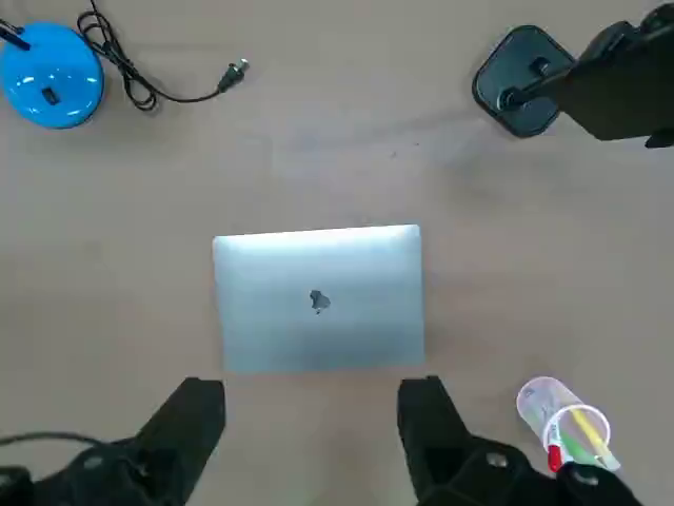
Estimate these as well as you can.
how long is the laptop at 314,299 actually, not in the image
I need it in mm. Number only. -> 306
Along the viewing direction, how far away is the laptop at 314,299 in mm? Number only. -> 607
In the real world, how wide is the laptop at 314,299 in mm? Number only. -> 211
